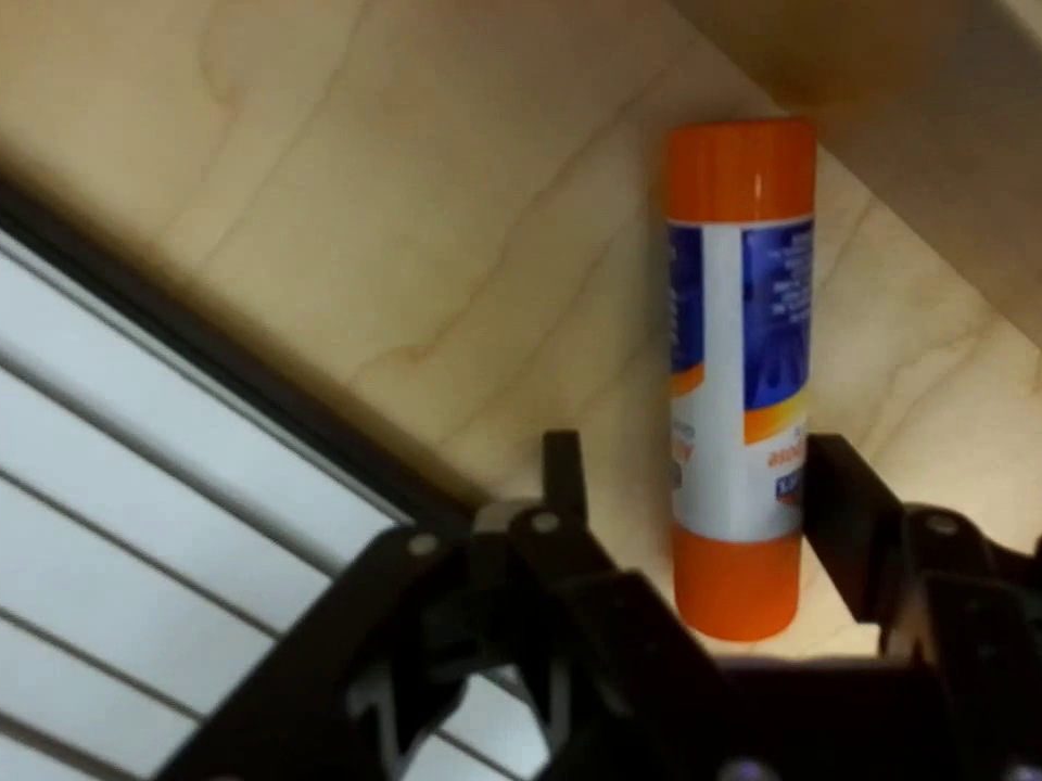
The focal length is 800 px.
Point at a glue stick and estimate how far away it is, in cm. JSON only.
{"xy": [740, 369], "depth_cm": 14.6}
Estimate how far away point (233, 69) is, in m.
0.141
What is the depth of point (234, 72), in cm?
14.1
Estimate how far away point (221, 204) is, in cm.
14.8
